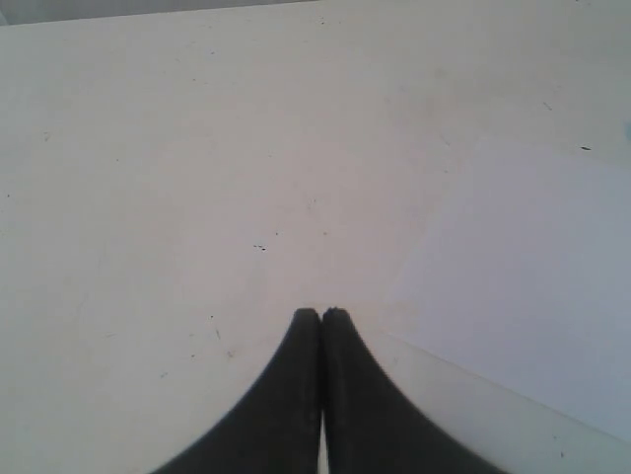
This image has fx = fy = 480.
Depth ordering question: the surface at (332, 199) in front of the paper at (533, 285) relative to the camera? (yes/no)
No.
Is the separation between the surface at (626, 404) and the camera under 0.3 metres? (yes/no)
Yes.
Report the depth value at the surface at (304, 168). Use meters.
0.386
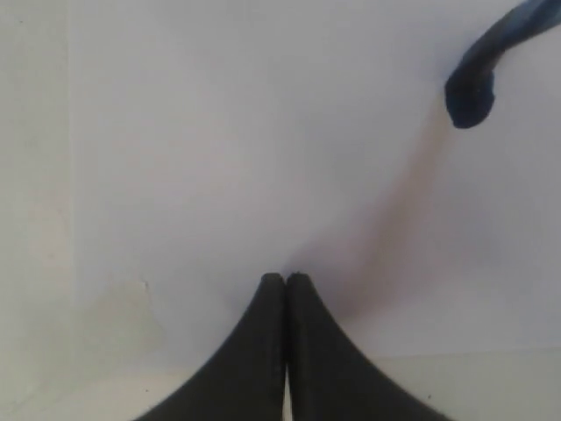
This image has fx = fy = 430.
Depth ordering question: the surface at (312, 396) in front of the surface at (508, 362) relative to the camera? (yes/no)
Yes.
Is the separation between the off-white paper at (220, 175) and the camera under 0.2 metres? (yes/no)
Yes.
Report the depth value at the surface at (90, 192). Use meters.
0.122
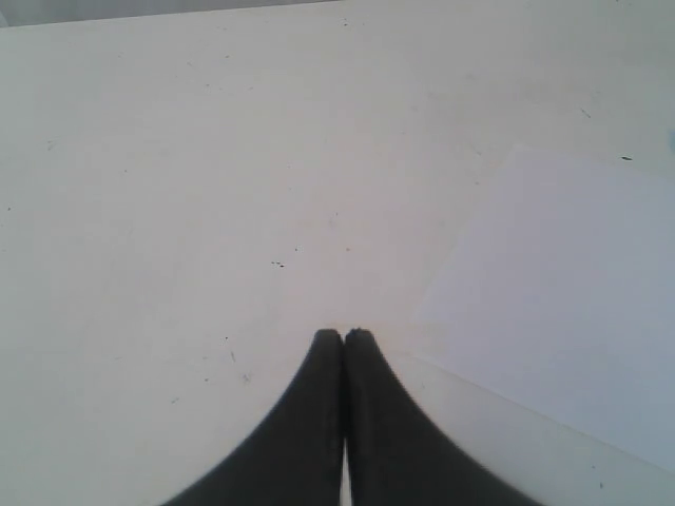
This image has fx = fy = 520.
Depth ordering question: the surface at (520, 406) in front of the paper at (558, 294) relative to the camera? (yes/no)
Yes.
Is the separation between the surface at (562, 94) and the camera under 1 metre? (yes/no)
Yes.
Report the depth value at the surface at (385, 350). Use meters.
0.272
